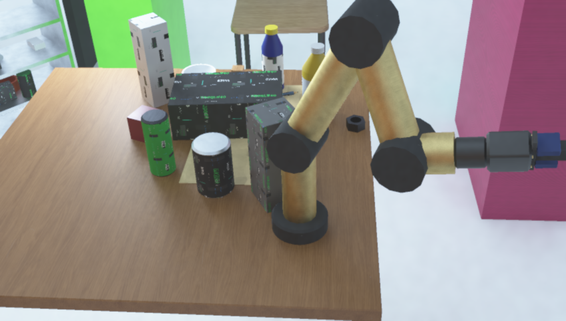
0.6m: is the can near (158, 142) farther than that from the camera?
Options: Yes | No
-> Yes
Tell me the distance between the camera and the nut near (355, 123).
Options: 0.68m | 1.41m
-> 1.41m
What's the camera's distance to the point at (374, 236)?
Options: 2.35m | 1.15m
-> 1.15m
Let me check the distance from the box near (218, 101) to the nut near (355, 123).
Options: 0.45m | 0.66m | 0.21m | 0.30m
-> 0.30m
